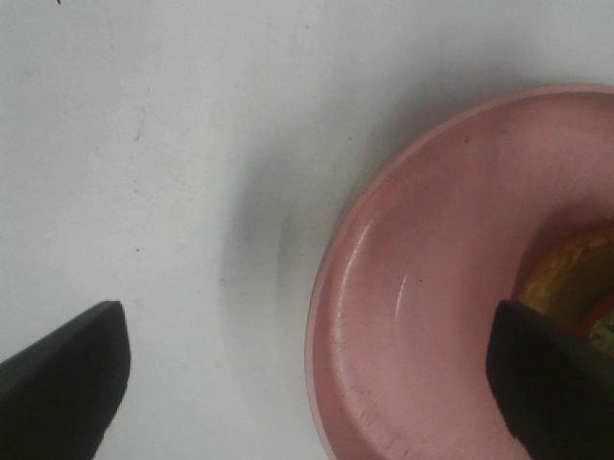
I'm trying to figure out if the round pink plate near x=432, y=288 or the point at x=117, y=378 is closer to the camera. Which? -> the point at x=117, y=378
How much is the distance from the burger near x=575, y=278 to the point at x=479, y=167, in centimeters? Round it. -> 6 cm
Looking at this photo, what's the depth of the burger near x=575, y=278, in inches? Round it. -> 8 in
